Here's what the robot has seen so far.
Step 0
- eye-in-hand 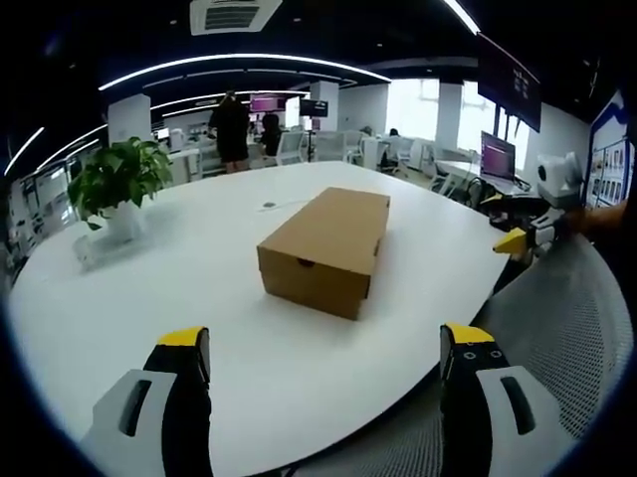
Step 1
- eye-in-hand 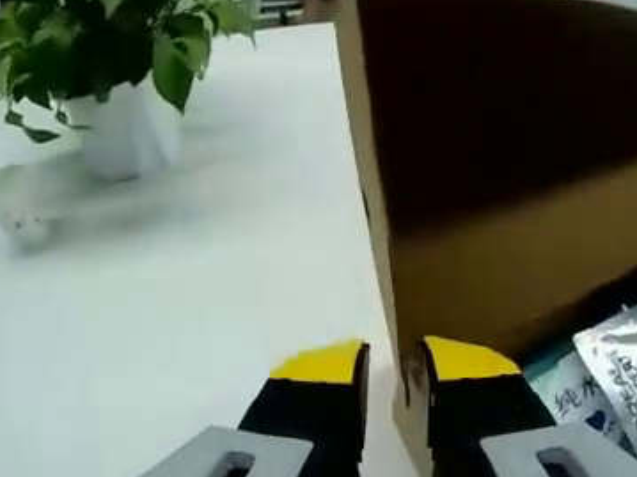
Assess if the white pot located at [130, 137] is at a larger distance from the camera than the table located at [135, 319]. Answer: Yep.
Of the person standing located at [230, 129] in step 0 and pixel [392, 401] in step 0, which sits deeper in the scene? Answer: The person standing located at [230, 129] in step 0.
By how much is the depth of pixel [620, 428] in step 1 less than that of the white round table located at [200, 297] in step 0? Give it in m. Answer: 0.15 m.
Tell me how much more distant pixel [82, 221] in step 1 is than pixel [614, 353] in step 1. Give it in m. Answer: 0.22 m.
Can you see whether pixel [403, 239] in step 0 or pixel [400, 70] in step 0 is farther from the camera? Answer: Pixel [400, 70] in step 0.
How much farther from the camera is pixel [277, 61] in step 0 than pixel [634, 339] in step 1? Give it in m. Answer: 3.75 m.
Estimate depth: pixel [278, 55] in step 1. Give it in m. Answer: 0.69 m.
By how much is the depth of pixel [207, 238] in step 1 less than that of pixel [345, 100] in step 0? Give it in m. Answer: 5.87 m.
